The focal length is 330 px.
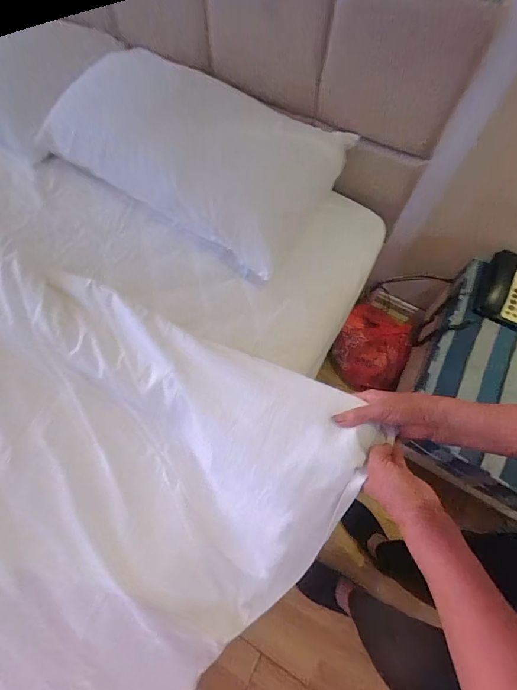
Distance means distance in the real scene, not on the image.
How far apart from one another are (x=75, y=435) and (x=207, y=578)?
295 millimetres

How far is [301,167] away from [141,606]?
908mm

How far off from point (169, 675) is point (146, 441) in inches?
11.85

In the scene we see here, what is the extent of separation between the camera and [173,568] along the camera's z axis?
0.475m

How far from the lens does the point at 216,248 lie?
2.492ft

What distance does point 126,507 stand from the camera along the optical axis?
0.491 m

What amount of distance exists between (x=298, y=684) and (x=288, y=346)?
80.9 cm

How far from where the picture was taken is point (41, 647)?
402mm

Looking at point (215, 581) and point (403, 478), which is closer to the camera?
point (403, 478)

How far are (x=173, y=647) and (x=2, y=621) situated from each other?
0.215m

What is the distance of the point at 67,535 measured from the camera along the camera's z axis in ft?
1.536

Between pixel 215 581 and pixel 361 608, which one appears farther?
pixel 361 608

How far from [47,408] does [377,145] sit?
87.4 centimetres

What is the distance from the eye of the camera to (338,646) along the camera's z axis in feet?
2.714

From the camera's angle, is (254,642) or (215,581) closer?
(215,581)

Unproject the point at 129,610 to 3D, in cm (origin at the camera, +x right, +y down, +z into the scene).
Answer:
(-17.1, 35.1, 44.0)

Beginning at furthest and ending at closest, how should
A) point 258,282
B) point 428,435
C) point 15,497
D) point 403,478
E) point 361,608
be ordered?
point 361,608 → point 258,282 → point 15,497 → point 428,435 → point 403,478

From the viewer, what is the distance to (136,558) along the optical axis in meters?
0.466

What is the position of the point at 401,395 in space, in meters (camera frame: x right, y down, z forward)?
(0.185, 0.064, 0.430)

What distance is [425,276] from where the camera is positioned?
107.5cm

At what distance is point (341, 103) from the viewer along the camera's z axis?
919mm

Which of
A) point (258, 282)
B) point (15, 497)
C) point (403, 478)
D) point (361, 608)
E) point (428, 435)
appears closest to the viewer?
point (403, 478)

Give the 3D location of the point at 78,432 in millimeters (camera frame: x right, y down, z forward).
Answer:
(-285, 139, 528)
